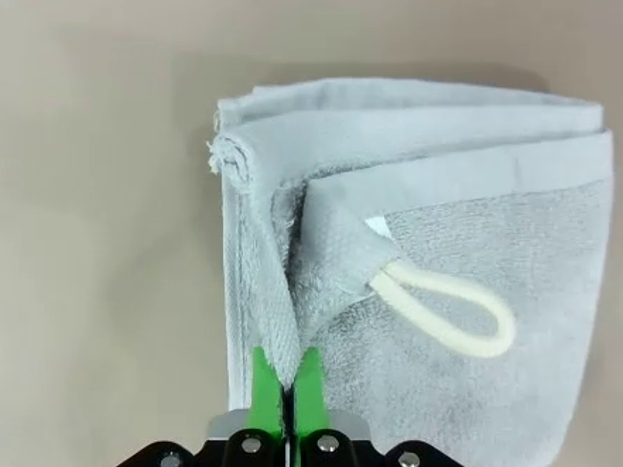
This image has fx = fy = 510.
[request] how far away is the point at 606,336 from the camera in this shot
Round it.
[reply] About 0.24 m from the camera.
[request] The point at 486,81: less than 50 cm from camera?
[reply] Yes.
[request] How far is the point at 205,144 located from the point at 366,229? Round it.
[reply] Close to 0.08 m.
